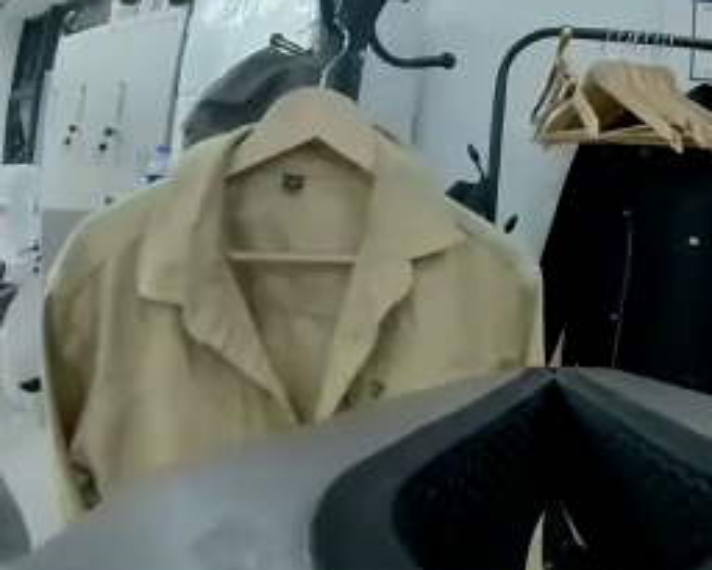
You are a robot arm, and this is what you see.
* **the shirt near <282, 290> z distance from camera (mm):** 429
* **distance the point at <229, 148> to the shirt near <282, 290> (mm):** 138
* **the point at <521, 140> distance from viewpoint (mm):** 908
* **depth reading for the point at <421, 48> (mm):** 996
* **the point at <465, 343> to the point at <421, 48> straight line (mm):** 897
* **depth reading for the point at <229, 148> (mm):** 372
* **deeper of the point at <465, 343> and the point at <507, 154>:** point at <507, 154>
